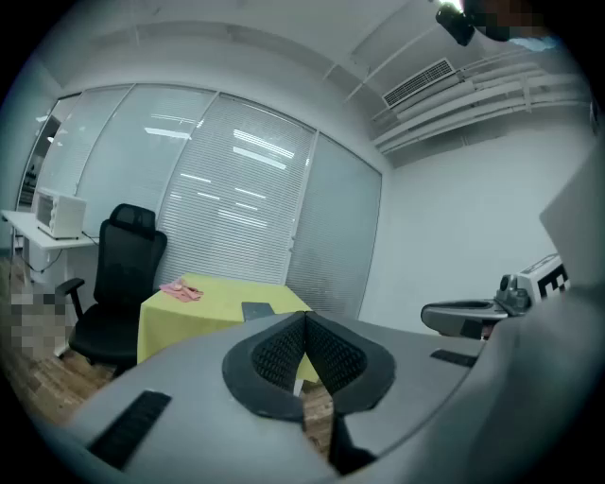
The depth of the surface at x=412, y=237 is 140.2 centimetres.
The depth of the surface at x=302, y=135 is 123.7 centimetres.
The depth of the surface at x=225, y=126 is 92.0 centimetres.
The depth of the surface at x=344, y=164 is 146.6 centimetres.
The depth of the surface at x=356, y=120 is 155.5 centimetres.
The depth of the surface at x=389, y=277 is 149.0 centimetres.
